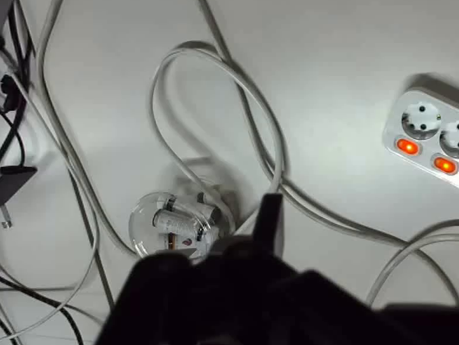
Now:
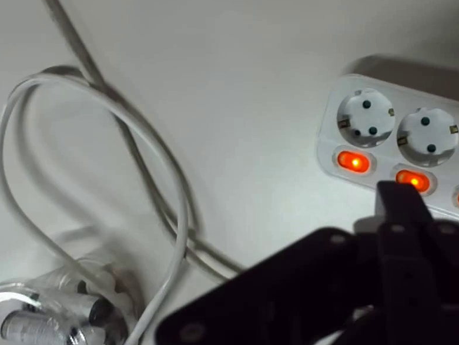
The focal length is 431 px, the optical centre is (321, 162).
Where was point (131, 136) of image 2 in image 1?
[245, 98]
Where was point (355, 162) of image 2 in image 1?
[408, 147]
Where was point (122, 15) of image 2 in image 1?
[252, 12]
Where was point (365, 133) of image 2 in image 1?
[418, 128]
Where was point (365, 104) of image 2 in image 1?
[421, 108]
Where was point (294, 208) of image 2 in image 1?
[356, 166]
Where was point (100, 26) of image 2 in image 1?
[233, 18]
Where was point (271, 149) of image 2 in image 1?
[347, 125]
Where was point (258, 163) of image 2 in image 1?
[336, 133]
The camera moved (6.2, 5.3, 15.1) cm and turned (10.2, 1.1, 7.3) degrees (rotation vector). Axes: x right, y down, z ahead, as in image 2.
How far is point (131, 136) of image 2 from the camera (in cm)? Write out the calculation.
Same point in image 1: (245, 98)
Lens distortion: small
Corrected for the turn = (245, 98) rotated by (-10.2, -1.1, -7.3) degrees = (234, 186)
Parallax in x = 234 - 131 = 103 px
Pixels from centre = 234 - 321 = -87 px
Depth = (focal length · move right - pixels from centre · move ahead) / parallax = (431 · 6.2 - (-87) · 15.1) / 103 = (2672.2 - (-1313.7)) / 103 = 3985.9 / 103 = 38.7 cm
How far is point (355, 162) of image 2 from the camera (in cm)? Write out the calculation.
Same point in image 1: (408, 147)
Lens distortion: small
Corrected for the turn = (408, 147) rotated by (-10.2, -1.1, -7.3) degrees = (402, 213)
Parallax in y = 213 - 162 = 51 px
Pixels from centre = 213 - 162 = 51 px
Depth = (focal length · move down - pixels from centre · move ahead) / parallax = (431 · 5.3 - 51 · 15.1) / 51 = (2284.3 - 770.1) / 51 = 1514.2 / 51 = 29.7 cm
